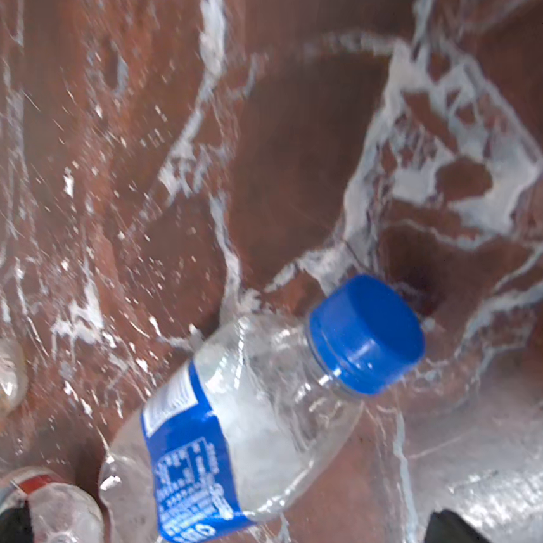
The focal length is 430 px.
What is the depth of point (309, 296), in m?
0.163
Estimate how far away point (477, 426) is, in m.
0.132
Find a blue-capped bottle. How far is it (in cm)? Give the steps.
Pixel: (242, 428)
Edge pixels: (191, 356), (314, 480)
Size in pixels = sqrt((314 - 191)^2 + (480 - 356)^2) = 175 px
Actual size ≈ 6.1 cm
Distance from the camera = focal length * actual size / size in pixels = 430 * 6.1 / 175 = 15.0 cm
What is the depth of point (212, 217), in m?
0.188
